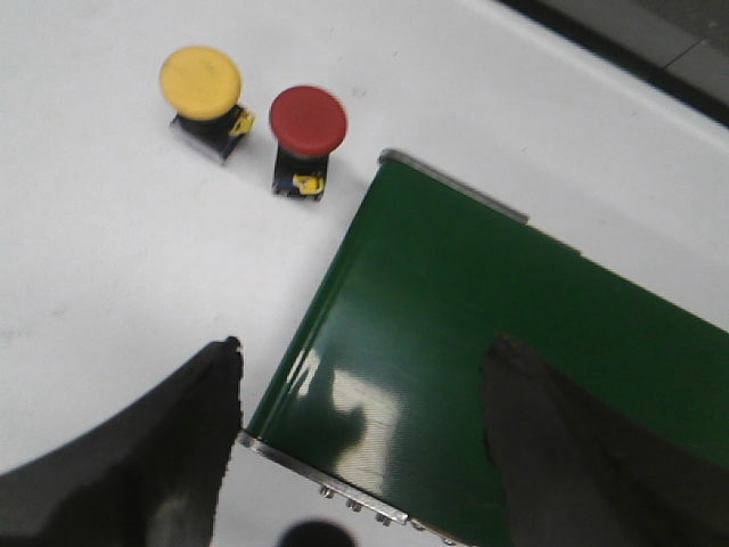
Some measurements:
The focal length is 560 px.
**Question:** Find the true width of the red button seen at column 308, row 116.
**Answer:** 3.7cm.

**Question:** How wide is the yellow button seen at column 201, row 82 from the gripper's point of view?
**Answer:** 3.8cm.

